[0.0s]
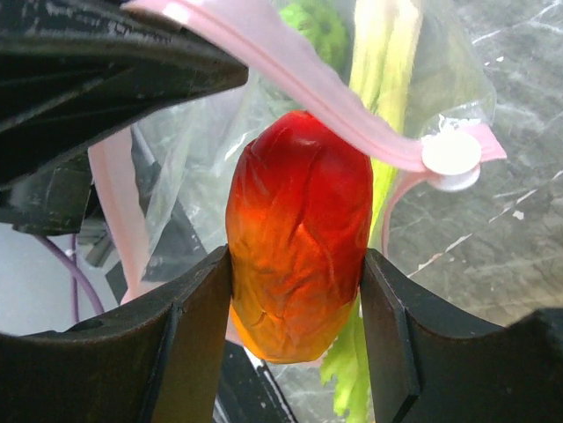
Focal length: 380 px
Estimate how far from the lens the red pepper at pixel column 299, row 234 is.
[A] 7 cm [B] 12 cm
B
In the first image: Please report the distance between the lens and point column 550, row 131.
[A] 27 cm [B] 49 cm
A
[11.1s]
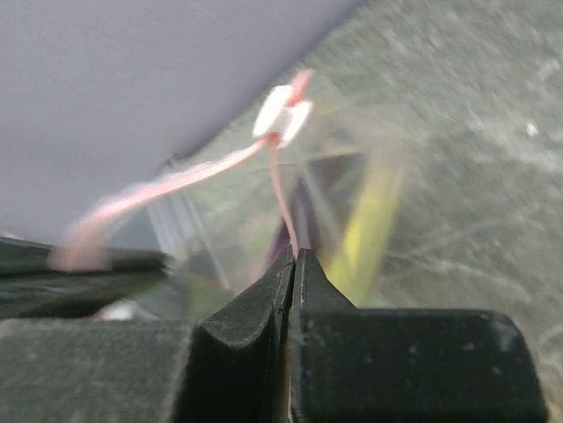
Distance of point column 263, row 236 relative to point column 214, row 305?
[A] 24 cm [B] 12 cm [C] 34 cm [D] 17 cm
B
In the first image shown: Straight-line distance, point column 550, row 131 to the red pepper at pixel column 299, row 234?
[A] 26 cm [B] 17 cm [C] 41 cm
A
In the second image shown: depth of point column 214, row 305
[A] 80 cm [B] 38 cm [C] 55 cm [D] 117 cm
C
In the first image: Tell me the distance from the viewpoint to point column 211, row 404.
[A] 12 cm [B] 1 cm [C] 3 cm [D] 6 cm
A
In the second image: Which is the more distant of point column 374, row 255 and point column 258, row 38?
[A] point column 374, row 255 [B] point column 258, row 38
B
